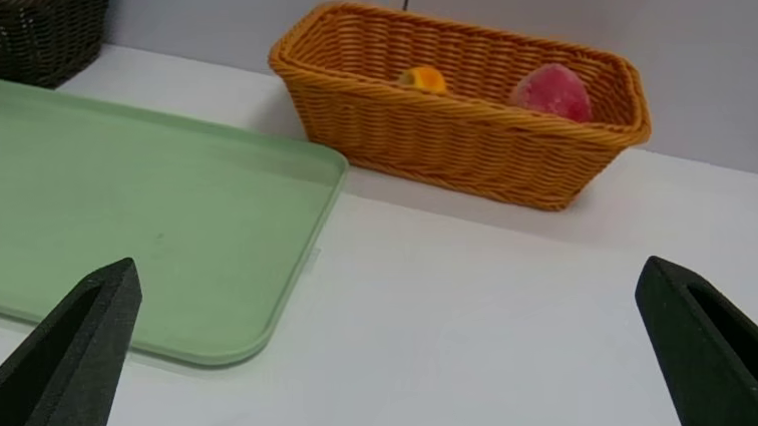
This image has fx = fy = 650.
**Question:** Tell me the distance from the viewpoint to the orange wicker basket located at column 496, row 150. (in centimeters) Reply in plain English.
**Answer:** Along the camera's viewing axis, the orange wicker basket located at column 496, row 150 is 49.5cm out.

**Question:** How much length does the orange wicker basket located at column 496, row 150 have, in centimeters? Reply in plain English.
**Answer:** The real-world length of the orange wicker basket located at column 496, row 150 comes to approximately 26.9cm.

